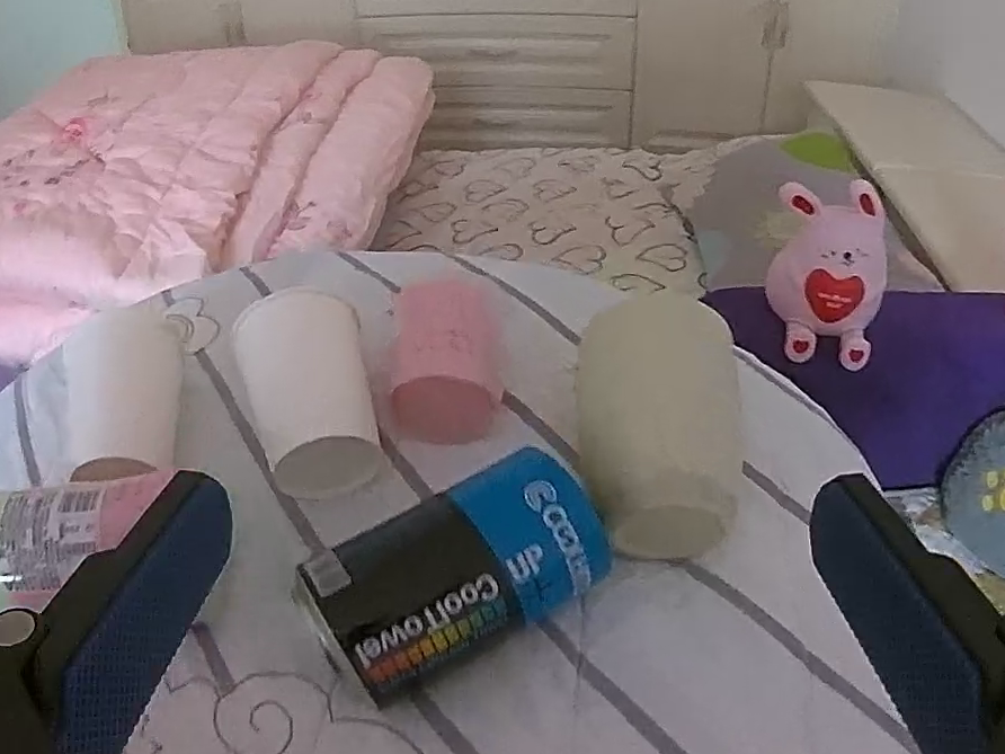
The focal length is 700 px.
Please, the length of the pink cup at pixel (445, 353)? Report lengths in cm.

Somewhere around 8.3 cm.

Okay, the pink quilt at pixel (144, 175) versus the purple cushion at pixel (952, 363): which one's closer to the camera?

Going with the purple cushion.

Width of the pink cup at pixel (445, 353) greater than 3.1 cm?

Yep.

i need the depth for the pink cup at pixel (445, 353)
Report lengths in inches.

12.8 in or so.

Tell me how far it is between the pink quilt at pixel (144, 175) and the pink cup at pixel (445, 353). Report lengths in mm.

About 878 mm apart.

